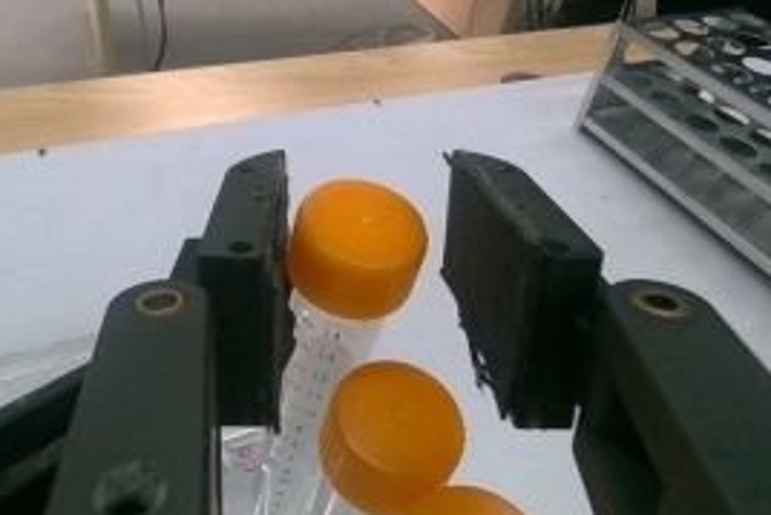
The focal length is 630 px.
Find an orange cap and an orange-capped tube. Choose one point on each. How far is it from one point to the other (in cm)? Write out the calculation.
Orange cap: pixel (358, 245), depth ≈ 9.6 cm
Orange-capped tube: pixel (464, 513), depth ≈ 8.2 cm
Offset across the image ≈ 3.7 cm
Depth offset = 9.6 − 8.2 = 1.4 cm
Straight-line distance = √(offset across the image² + depth offset²) = √(3.7² + 1.4²) = 4.0 cm
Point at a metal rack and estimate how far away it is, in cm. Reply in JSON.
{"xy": [763, 130], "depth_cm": 31.0}
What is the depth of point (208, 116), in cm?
40.0
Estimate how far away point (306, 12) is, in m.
2.12
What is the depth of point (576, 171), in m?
0.36
